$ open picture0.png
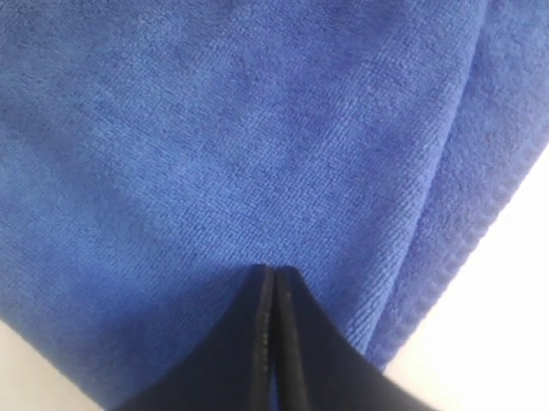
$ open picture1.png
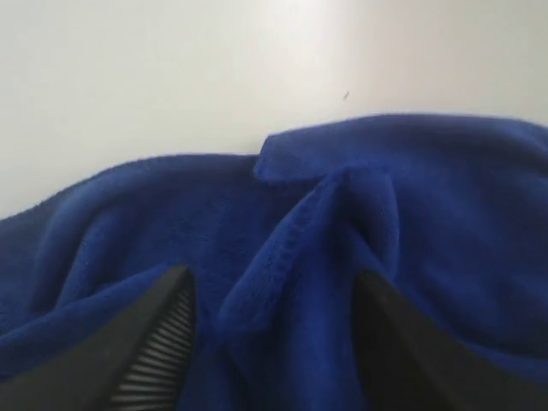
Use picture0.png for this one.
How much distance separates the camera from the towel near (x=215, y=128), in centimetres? 13.0cm
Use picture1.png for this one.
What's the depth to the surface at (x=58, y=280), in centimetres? 20.3cm
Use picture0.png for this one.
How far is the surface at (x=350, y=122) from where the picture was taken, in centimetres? 12.6cm
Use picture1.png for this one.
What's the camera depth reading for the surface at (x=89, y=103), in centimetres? 27.0cm
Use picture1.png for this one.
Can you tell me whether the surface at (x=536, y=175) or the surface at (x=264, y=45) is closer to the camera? the surface at (x=536, y=175)
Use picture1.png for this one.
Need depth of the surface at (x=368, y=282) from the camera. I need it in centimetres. 10.5cm
